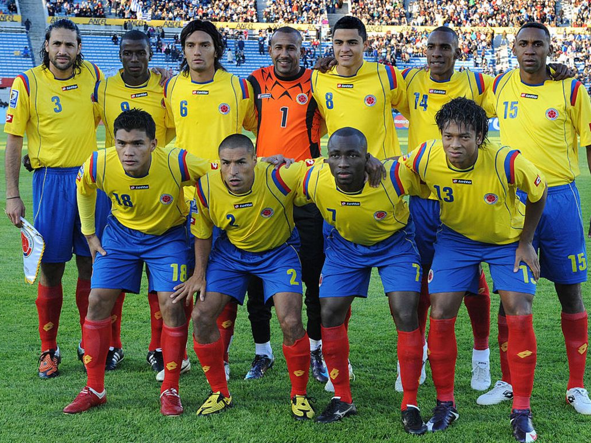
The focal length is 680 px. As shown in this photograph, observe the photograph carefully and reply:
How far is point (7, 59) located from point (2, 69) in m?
1.02

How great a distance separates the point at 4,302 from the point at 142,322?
59.4 inches

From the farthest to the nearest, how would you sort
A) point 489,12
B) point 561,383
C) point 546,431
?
1. point 489,12
2. point 561,383
3. point 546,431

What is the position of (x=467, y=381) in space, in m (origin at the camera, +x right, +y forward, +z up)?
(1.20, 4.71, -1.12)

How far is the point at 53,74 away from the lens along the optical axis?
4997 millimetres

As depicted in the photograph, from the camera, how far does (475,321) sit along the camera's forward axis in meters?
4.73

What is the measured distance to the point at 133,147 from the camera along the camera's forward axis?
4.22 m

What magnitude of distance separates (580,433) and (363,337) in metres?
2.18

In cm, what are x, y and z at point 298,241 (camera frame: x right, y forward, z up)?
(2, 462, -13)

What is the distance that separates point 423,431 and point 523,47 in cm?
246

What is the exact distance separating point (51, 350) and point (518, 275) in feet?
10.9

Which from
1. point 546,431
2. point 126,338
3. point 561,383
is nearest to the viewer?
point 546,431

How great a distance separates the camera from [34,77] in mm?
4940

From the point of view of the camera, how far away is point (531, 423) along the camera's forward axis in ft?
12.6

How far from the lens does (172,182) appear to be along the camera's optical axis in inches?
173

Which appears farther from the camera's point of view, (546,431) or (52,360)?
(52,360)

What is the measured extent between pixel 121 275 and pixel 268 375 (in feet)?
4.30

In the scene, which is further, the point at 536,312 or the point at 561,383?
the point at 536,312

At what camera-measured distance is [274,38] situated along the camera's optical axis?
4896mm

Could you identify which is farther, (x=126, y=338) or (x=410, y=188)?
(x=126, y=338)

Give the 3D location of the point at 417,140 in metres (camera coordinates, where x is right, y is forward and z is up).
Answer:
(0.87, 4.82, 0.58)

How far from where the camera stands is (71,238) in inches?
197

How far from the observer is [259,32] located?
43.8 m
